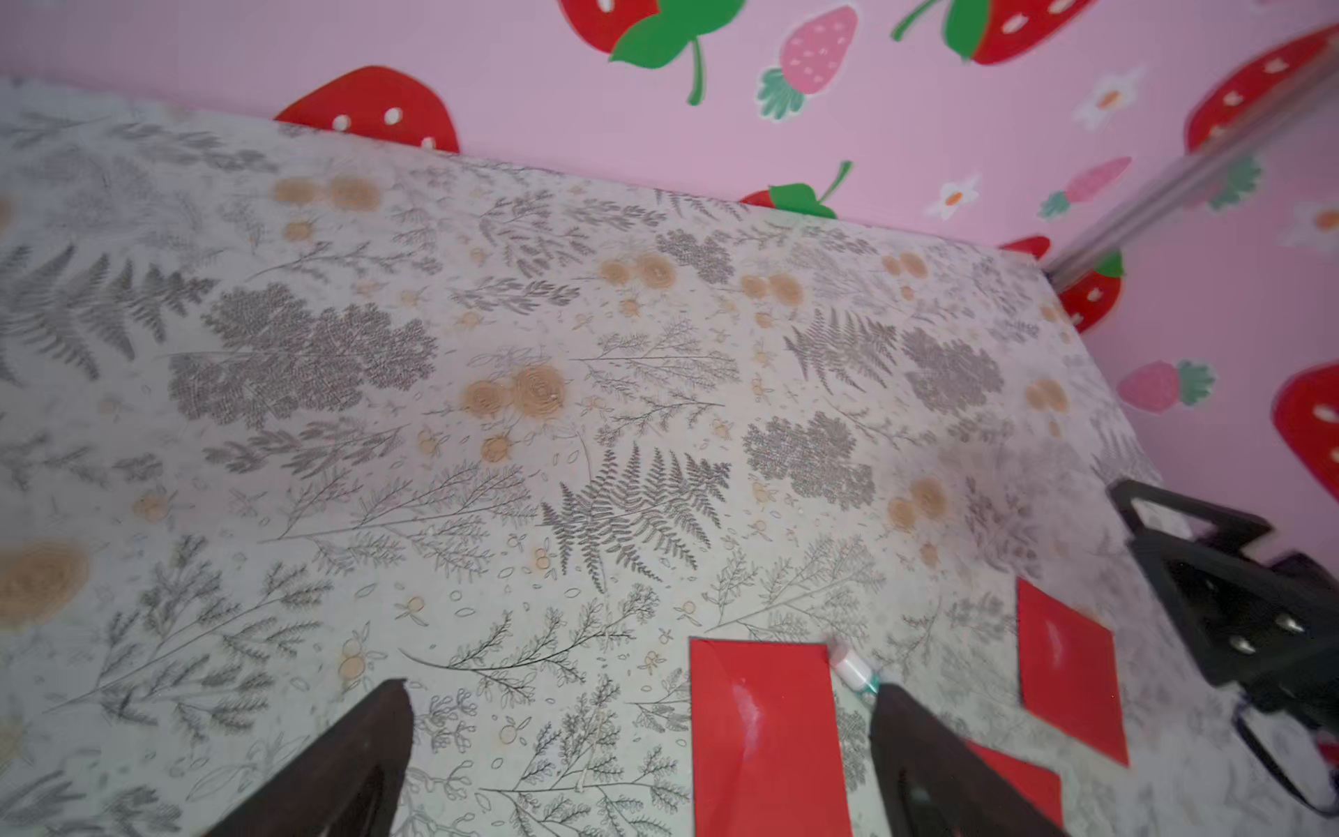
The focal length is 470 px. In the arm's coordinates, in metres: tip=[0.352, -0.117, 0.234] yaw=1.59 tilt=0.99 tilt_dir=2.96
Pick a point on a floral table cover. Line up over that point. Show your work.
Floral table cover: pixel (462, 425)
Where the gripper would land: (548, 702)
Error right in the picture ≈ -0.076 m
Error up in the picture ≈ 0.161 m
Picture right, in the arm's axes = (cos(yaw), sin(yaw)) = (cos(1.59), sin(1.59)) = (-0.019, 1.000)
Picture up, in the arm's axes = (-sin(yaw), cos(yaw)) = (-1.000, -0.019)
Move = error right × picture right + error up × picture up = -0.076 × (-0.019, 1.000) + 0.161 × (-1.000, -0.019) = (-0.160, -0.079) m
Target = tip + move = (0.352, -0.117) + (-0.160, -0.079) = (0.192, -0.196) m
Distance to move = √((-0.160)² + (-0.079)²) = 0.178 m
Lined up before moving (within 0.02 m)? 0.178 ≥ 0.02, so no
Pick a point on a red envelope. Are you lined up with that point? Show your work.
Red envelope: pixel (769, 782)
Where the gripper would land: (548, 702)
Error right in the picture ≈ 0.141 m
Error up in the picture ≈ -0.044 m
Picture right, in the arm's axes = (cos(yaw), sin(yaw)) = (cos(1.59), sin(1.59)) = (-0.019, 1.000)
Picture up, in the arm's axes = (-sin(yaw), cos(yaw)) = (-1.000, -0.019)
Move = error right × picture right + error up × picture up = 0.141 × (-0.019, 1.000) + (-0.044) × (-1.000, -0.019) = (0.041, 0.142) m
Target = tip + move = (0.352, -0.117) + (0.041, 0.142) = (0.393, 0.025) m
Distance to move = √(0.041² + 0.142²) = 0.148 m
Lined up (within 0.02 m)? 0.148 ≥ 0.02, so no
